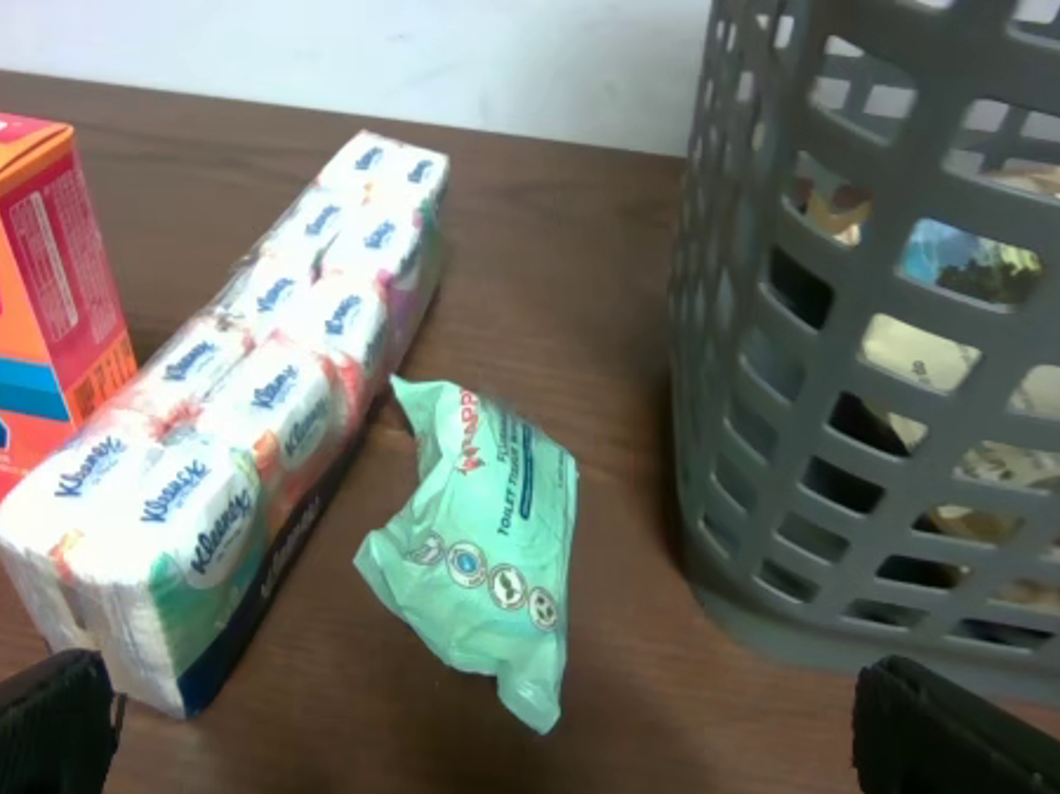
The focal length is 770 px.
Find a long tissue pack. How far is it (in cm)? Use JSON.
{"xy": [144, 531], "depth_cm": 19.9}
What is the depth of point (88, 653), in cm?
9.2
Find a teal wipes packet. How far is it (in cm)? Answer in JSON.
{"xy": [460, 564], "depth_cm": 22.8}
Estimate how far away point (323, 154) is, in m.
0.528
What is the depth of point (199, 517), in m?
0.209
